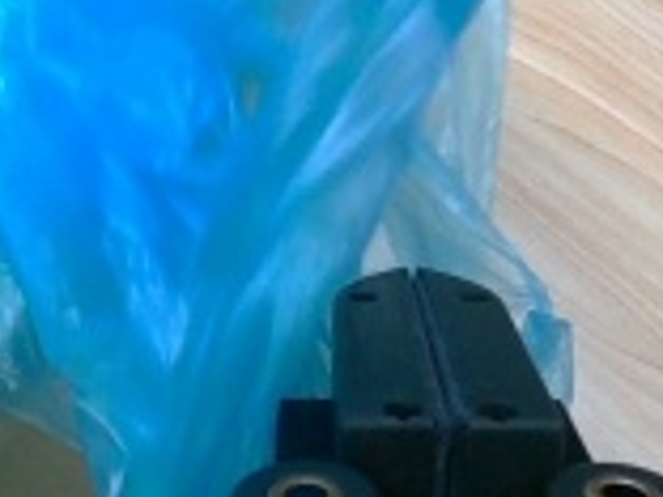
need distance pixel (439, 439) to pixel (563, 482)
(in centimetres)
1.1 centimetres
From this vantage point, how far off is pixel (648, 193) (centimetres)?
33.2 centimetres
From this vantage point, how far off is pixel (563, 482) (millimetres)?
74 millimetres
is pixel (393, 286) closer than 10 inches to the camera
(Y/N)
Y
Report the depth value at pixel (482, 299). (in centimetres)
10.9 centimetres
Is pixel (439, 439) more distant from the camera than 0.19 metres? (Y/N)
N
